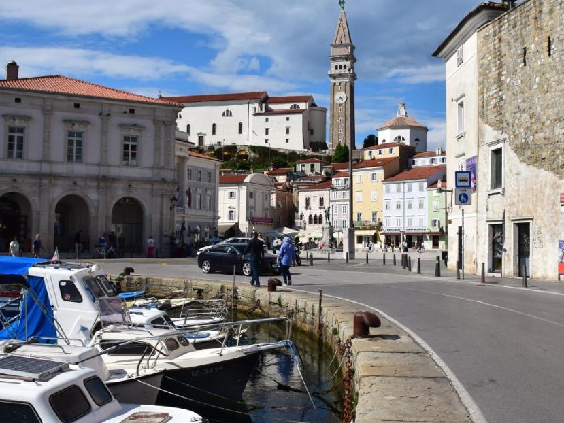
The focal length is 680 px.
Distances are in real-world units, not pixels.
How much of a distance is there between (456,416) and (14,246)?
109ft

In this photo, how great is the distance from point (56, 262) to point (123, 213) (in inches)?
1423

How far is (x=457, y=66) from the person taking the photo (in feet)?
113

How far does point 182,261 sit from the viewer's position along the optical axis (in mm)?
42725

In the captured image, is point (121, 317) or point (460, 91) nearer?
point (121, 317)

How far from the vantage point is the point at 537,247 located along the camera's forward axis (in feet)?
84.1

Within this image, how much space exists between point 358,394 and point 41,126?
42.4 metres

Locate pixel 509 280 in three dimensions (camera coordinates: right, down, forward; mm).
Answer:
(8833, 2674, 26052)

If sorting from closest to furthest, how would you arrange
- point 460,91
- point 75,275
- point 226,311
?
1. point 75,275
2. point 226,311
3. point 460,91

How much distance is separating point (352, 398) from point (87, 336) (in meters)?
6.41

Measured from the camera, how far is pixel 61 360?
934cm

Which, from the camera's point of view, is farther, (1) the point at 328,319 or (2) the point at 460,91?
(2) the point at 460,91

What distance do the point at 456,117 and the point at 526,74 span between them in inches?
319

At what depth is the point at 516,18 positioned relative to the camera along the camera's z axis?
27.5 meters

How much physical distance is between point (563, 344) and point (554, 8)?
17.7 metres

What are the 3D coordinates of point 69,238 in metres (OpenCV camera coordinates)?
(-15.45, 1.95, 49.80)

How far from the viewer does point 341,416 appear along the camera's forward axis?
12.2 metres

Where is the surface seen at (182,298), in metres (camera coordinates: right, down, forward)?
(-3.87, 3.38, 26.63)

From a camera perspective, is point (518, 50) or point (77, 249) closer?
point (518, 50)

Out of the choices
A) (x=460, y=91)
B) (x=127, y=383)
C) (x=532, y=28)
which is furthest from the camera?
(x=460, y=91)

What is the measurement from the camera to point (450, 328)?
13583 millimetres

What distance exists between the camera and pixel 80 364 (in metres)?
9.47

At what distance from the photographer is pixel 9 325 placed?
49.6 feet
